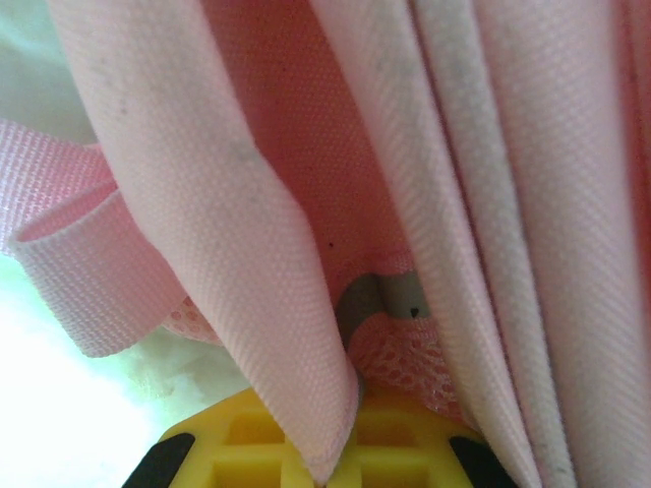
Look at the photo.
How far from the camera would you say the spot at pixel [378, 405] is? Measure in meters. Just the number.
0.073
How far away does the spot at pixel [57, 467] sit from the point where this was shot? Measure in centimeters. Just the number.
10.5
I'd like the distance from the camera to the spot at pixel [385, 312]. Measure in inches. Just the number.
3.1
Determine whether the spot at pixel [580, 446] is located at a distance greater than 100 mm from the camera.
no
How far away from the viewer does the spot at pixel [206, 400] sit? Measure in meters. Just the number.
0.115
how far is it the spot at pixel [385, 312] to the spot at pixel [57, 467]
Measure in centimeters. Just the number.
9.7
